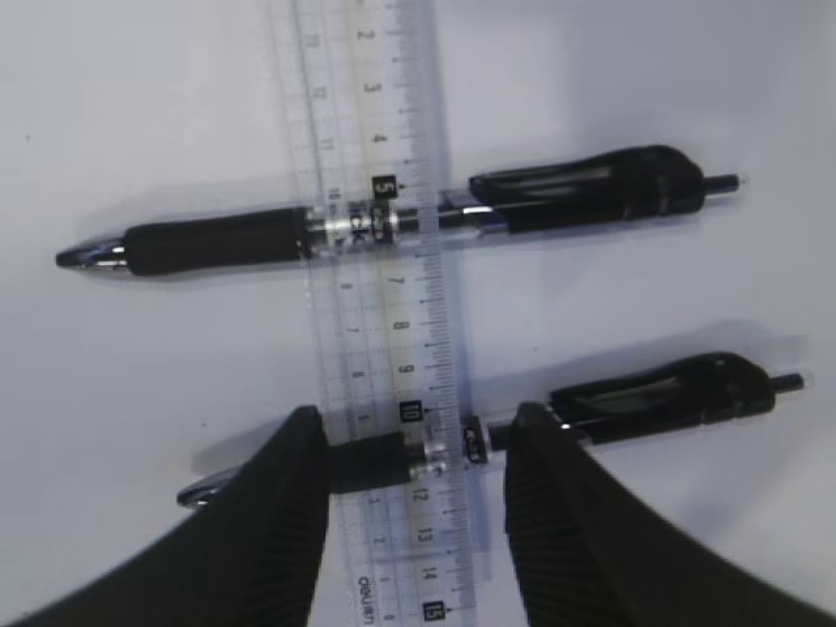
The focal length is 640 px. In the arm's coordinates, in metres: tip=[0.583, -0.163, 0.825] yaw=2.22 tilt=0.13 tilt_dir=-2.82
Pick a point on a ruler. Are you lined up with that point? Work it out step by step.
Ruler: pixel (378, 299)
Spot straight below the gripper: (407, 371)
Gap right in the image ≈ -0.007 m
Gap up in the image ≈ 0.016 m
Image right, in the arm's axes = (cos(yaw), sin(yaw)) = (cos(2.22), sin(2.22)) = (-0.605, 0.797)
Image up, in the arm's axes = (-sin(yaw), cos(yaw)) = (-0.797, -0.605)
Move = gap right × image right + gap up × image up = -0.007 × (-0.605, 0.797) + 0.016 × (-0.797, -0.605) = (-0.009, -0.015) m
Target = tip + move = (0.583, -0.163) + (-0.009, -0.015) = (0.574, -0.178) m
Length of the move = √((-0.009)² + (-0.015)²) = 0.017 m
Lined up (within 0.02 m)? 0.017 < 0.02, so yes
